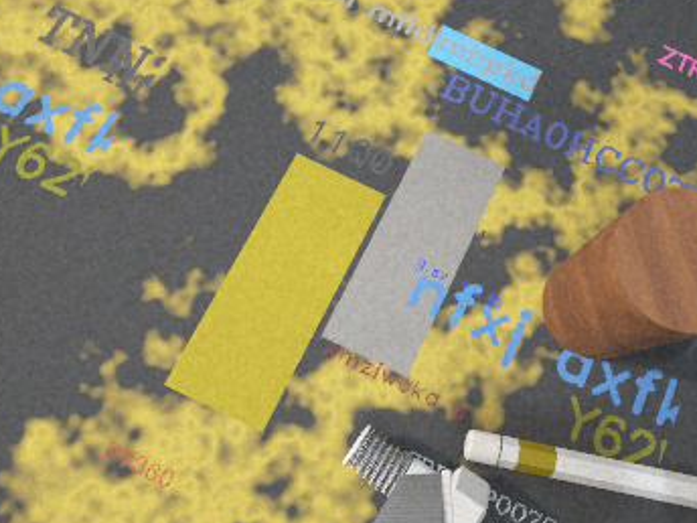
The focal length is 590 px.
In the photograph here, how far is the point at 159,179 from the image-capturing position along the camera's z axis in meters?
0.24

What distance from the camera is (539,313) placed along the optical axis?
8.50 inches

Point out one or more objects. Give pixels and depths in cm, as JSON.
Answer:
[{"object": "bolt", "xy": [398, 463], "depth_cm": 18.9}, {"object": "cylinder", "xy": [653, 276], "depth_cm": 14.8}, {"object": "pencil", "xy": [604, 473], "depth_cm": 19.1}]

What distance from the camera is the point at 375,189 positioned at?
23.2cm

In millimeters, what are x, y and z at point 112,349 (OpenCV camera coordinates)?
(-82, 32, 220)

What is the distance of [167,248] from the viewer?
0.23m

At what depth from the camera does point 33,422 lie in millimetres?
214

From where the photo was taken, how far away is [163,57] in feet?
0.82

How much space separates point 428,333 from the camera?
0.22m

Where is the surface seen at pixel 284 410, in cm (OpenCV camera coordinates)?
(-2.1, 5.3, 21.1)

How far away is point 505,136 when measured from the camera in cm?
23.5
